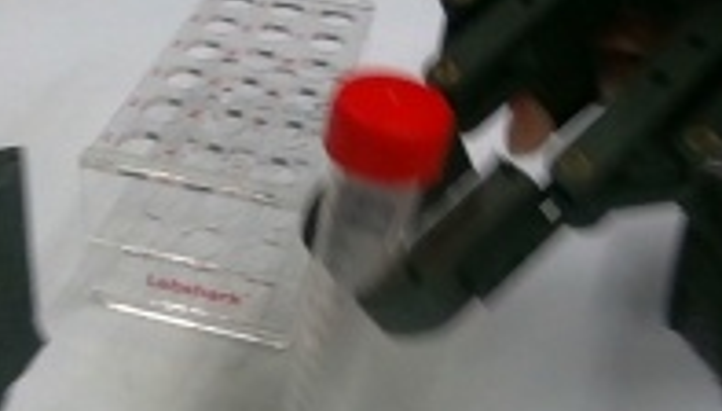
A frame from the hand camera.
Looking through the camera, pixel (295, 78) is about 32.2 centimeters away.
In the comparison between pixel (522, 321) and pixel (78, 31), the closer to the camera is pixel (522, 321).
Taking depth into account, pixel (232, 75) and pixel (522, 321) are 15.3 centimeters apart.
The photo places pixel (56, 67) at a depth of 42.9 centimeters.
The scene depth at pixel (309, 185) is 27.2 centimeters.
Pixel (690, 9) appears at a camera distance of 16.2 centimeters.
Relative to the camera, pixel (232, 75) sits at a depth of 31.7 centimeters.
The distance separating pixel (309, 185) and pixel (295, 78) is roughly 6.8 centimeters.
